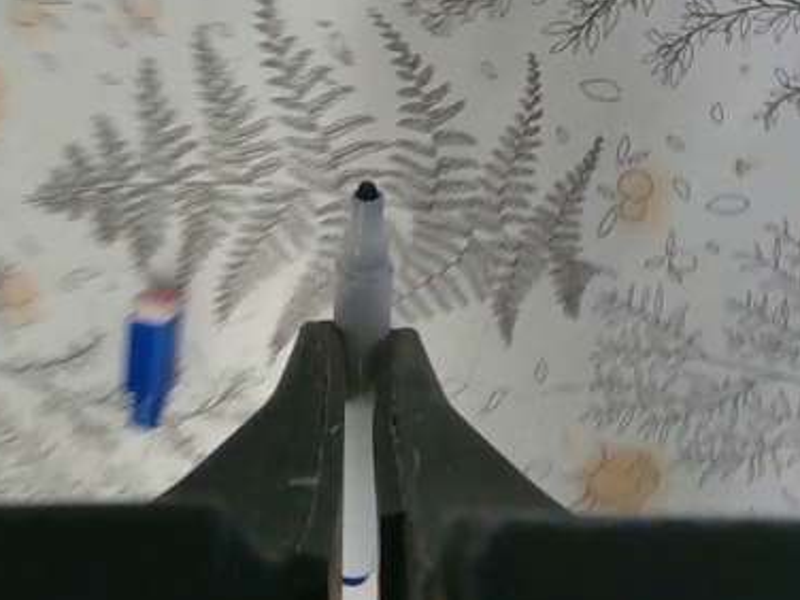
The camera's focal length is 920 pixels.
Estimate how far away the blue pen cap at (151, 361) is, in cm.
26.4
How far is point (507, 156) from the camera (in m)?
0.246
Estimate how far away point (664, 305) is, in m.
0.249
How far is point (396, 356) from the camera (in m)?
0.125
